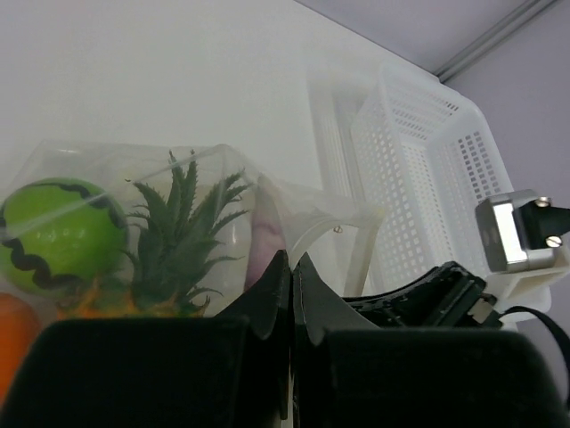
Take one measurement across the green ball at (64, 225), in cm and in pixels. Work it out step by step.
True size ≈ 9.7 cm
Edges: (64, 178), (64, 294)
Apparent size = 294 − 178 = 116 px
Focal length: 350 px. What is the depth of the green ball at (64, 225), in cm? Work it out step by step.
Distance = focal length × true size / apparent size = 350 × 9.7 / 116 = 29.3 cm
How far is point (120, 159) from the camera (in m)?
0.330
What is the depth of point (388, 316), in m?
0.157
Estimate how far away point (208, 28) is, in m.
0.456
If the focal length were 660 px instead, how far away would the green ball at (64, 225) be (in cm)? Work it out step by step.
Distance = focal length × true size / apparent size = 660 × 9.7 / 116 = 55.2 cm
